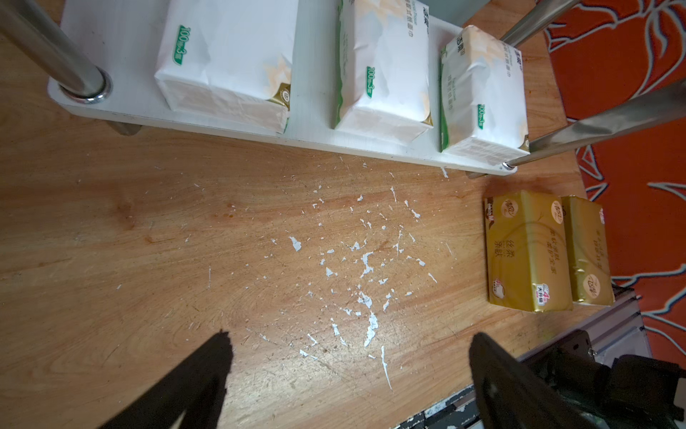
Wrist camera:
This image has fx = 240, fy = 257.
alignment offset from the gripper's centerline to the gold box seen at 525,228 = 250 mm right and 87 mm down
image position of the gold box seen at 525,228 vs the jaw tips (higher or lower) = higher
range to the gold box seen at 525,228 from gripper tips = 346 mm
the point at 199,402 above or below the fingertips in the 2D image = below
